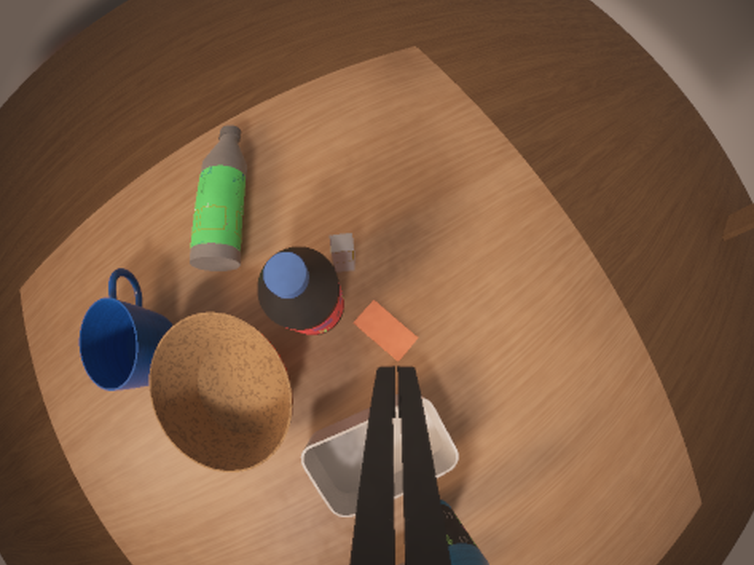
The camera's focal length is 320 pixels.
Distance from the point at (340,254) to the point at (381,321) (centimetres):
9.6cm
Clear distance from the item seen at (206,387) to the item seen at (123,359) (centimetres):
0.7cm
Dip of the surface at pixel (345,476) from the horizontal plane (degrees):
0 deg
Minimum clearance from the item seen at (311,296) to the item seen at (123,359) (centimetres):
14.2cm
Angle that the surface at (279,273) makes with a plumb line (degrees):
90 deg
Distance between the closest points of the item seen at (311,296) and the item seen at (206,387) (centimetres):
1.9cm
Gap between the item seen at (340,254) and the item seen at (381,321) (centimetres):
4.1cm
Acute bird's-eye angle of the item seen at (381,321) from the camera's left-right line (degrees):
41 deg
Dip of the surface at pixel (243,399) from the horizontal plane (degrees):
0 deg
